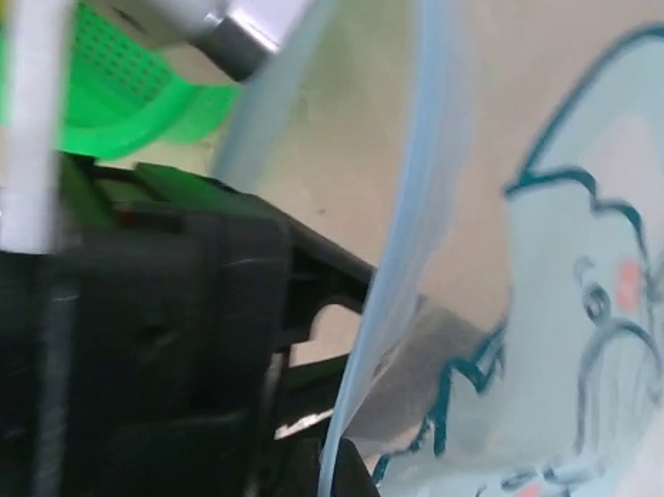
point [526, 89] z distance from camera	304mm
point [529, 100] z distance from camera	303mm
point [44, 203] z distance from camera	73mm
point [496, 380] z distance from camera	285mm
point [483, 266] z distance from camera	293mm
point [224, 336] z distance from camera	90mm
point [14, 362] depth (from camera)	78mm
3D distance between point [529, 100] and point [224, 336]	262mm
